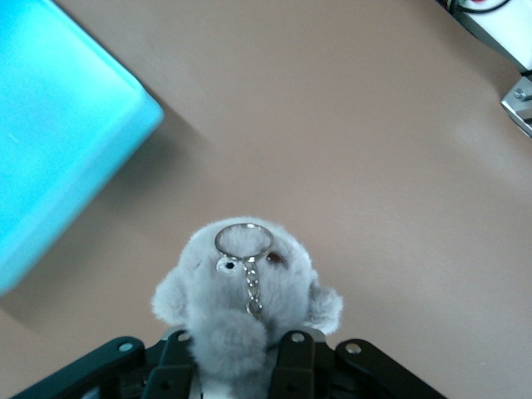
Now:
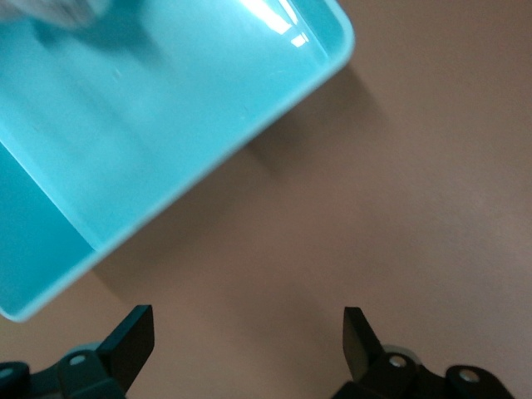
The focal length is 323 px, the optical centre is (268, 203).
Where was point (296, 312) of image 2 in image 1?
hidden
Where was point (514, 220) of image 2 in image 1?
[301, 187]
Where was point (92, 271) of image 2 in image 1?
[0, 308]
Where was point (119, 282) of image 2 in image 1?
[27, 311]
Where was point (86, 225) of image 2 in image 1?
out of view
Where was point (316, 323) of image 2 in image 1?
hidden
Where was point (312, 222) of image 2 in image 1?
[175, 218]
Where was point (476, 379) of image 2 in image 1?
on the gripper
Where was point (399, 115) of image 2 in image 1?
[212, 135]
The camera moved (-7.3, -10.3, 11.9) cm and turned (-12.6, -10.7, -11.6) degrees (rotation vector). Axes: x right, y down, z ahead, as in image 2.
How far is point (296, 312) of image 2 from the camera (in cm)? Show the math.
Same point in image 1: hidden, so can't triangulate
Depth: about 32.3 cm
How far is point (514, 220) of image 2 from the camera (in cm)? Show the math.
Same point in image 1: (301, 187)
Lens distortion: small
Without the rotation = (301, 187) rotated by (12.6, 10.7, 11.6) degrees = (376, 126)
Disparity in x = 376 - 514 = -138 px
Pixels from centre = 376 - 268 = 108 px
Depth = (focal length * move right - pixels from centre * move ahead) / disparity = (323 * (-7.3) - 108 * 11.9) / (-138) = (-2357.9 - 1285.2) / (-138) = -3643.1 / (-138) = 26.4 cm
